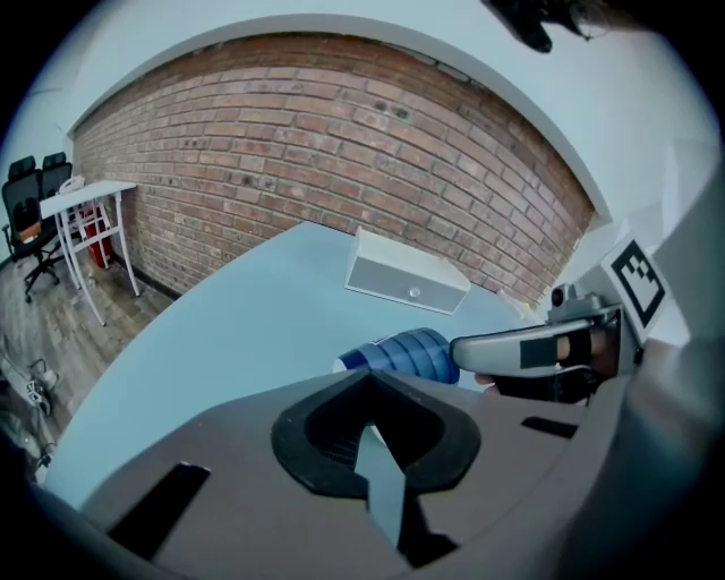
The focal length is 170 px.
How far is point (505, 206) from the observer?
0.493 m

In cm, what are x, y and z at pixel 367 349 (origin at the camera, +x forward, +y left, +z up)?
(12.4, -0.2, -4.6)

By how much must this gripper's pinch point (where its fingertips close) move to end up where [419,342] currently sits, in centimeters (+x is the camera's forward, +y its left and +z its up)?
(2.2, -3.6, 0.9)

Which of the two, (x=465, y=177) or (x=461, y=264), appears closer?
(x=465, y=177)

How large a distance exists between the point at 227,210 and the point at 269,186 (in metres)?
0.218

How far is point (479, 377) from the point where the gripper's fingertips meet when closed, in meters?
0.095

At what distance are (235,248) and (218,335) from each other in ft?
2.139

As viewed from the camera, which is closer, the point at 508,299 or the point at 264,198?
the point at 264,198

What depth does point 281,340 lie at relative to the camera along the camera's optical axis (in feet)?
0.572

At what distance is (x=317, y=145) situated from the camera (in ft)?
1.428

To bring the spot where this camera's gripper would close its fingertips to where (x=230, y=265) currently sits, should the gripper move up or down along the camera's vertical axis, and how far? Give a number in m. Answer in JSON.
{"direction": "up", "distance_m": 0.090}

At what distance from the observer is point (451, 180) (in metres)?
0.473

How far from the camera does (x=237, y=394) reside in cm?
11.1

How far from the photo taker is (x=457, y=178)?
0.468 metres

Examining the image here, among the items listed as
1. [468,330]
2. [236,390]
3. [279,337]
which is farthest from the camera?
[468,330]

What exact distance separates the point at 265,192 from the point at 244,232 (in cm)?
19.2

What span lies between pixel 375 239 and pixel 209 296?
11.85 inches

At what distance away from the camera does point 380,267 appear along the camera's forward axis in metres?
0.278

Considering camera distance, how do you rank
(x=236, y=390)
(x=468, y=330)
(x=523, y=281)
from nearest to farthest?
(x=236, y=390) < (x=468, y=330) < (x=523, y=281)

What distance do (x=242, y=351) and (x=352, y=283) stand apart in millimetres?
193

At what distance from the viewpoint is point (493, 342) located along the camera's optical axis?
0.329ft

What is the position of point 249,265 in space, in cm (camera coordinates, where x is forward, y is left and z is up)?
(25.6, 19.6, 3.8)

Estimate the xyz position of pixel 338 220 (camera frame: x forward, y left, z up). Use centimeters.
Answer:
(55.9, 9.4, 23.3)

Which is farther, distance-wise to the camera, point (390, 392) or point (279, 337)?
point (279, 337)

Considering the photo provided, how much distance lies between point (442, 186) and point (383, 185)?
0.196 m

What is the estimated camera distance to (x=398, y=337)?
5.46 inches

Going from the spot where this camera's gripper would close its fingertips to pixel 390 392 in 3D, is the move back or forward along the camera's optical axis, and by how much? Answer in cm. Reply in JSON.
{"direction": "back", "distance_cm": 2.7}
